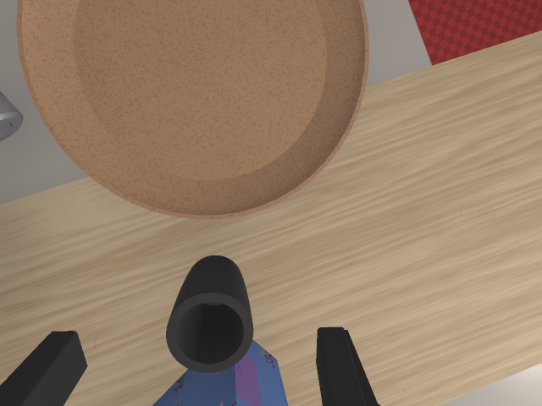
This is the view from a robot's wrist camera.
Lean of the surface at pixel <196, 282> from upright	1 deg
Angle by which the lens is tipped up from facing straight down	12 deg
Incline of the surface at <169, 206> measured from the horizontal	35 deg
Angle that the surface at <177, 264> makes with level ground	0 deg
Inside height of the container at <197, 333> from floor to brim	5 cm
